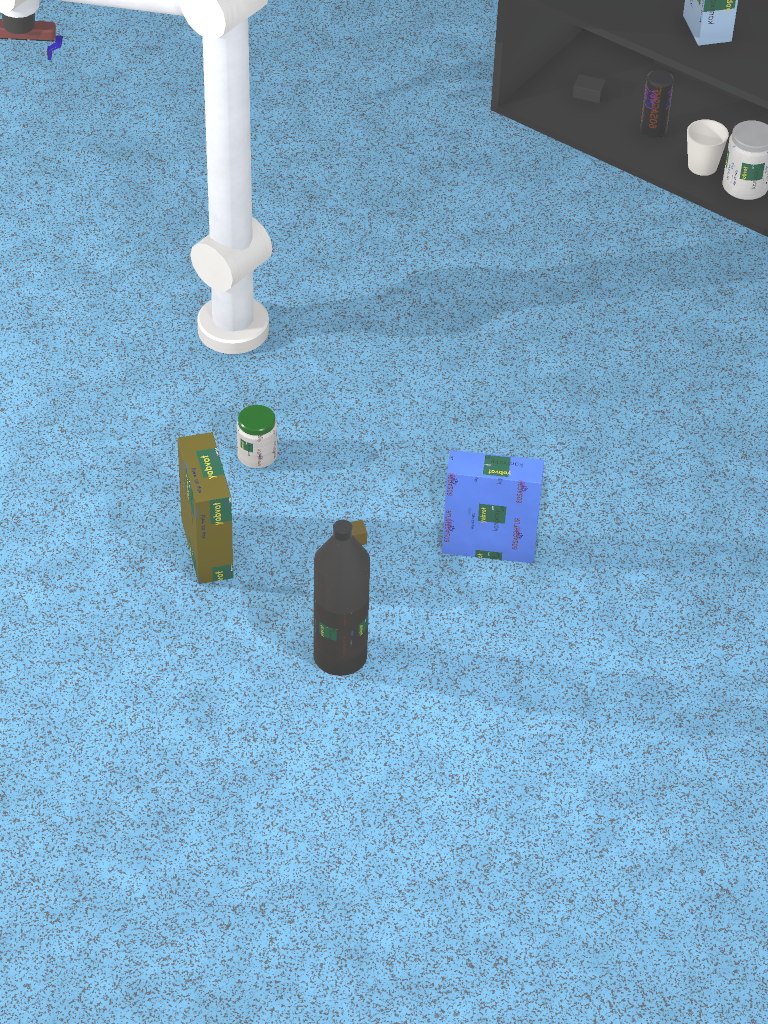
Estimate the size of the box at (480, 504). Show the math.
Actual span ≈ 15.5 cm
Edges: (445, 501), (538, 511)
Apparent span = √((538 − 445)² + (511 − 501)²) = 94 px
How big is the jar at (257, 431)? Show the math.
Actual span ≈ 10.9 cm
Edges: (257, 405), (257, 467)
Apparent span = 467 − 405 = 62 px
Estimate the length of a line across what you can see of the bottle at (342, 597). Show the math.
Actual span ≈ 8.5 cm
Edges: (314, 597), (368, 598)
Apparent span = √((368 − 314)² + (598 − 597)²) = 54 px
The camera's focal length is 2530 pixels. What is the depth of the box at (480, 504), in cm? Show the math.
Depth = focal length × actual span ÷ apparent span = 2530 × 15.5 ÷ 94 = 417.2 cm
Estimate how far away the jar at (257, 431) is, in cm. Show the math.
Depth = focal length × actual span ÷ apparent span = 2530 × 10.9 ÷ 62 = 444.8 cm
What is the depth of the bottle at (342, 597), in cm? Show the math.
Depth = focal length × actual span ÷ apparent span = 2530 × 8.5 ÷ 54 = 398.2 cm
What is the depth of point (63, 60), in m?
5.161
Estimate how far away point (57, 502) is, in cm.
433.2
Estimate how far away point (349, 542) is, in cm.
390.1
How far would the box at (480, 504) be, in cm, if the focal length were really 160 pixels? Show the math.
Depth = focal length × actual span ÷ apparent span = 160 × 15.5 ÷ 94 = 26.4 cm
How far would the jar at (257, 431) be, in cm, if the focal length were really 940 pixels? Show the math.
Depth = focal length × actual span ÷ apparent span = 940 × 10.9 ÷ 62 = 165.3 cm
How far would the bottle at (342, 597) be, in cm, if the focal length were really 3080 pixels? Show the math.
Depth = focal length × actual span ÷ apparent span = 3080 × 8.5 ÷ 54 = 484.8 cm
